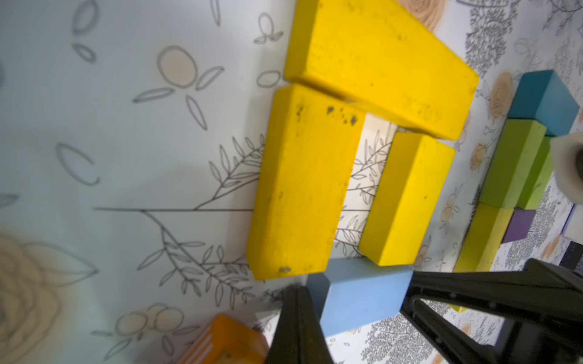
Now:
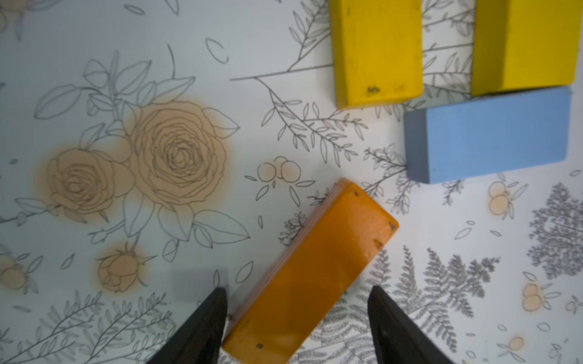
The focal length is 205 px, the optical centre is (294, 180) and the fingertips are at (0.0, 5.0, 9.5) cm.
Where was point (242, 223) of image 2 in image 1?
out of view
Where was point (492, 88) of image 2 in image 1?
[374, 259]
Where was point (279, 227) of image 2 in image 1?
out of view
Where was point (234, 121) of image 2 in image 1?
[89, 263]
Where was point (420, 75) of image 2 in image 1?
[328, 256]
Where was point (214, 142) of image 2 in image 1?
[40, 292]
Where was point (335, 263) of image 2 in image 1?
out of view
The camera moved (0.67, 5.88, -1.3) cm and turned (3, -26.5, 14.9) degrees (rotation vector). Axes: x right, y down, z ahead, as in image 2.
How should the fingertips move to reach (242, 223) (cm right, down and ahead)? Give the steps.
Match in image 1: out of view, so can't triangulate
Depth ≈ 9.4 cm
Right of the camera ≈ -2.4 cm
Down from the camera ≈ 1.8 cm
Offset = (right, down, depth) − fingertips = (-2.4, 1.8, 9.4) − (0.0, 5.0, 9.5) = (-2.4, -3.2, -0.1) cm
Between the fingers? no
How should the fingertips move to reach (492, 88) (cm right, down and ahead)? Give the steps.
Match in image 1: (374, 259)
Lens distortion: small
With the camera's turn undone = (374, 259) rotated by (-3, 26.5, -14.9) degrees = (557, 259)
Parallax in y = 259 − 88 = 171 px
Pixels from centre = 259 − 180 = 79 px
Depth = (focal length × move down − pixels from centre × move ahead) ÷ parallax = (205 × 5.88 − 79 × (-1.3)) ÷ 171 = (1205.4 − (-102.7)) ÷ 171 = 1308.1 ÷ 171 = 7.6 cm
Right of the camera = (x − centre x) × depth ÷ focal length = (492 − 294) × 7.6 ÷ 205 = 7.3 cm
Down from the camera = (y − centre y) × depth ÷ focal length = (88 − 180) × 7.6 ÷ 205 = -3.4 cm
Offset = (right, down, depth) − fingertips = (7.3, -3.4, 7.6) − (0.0, 5.0, 9.5) = (7.3, -8.4, -1.9) cm
Between the fingers? no
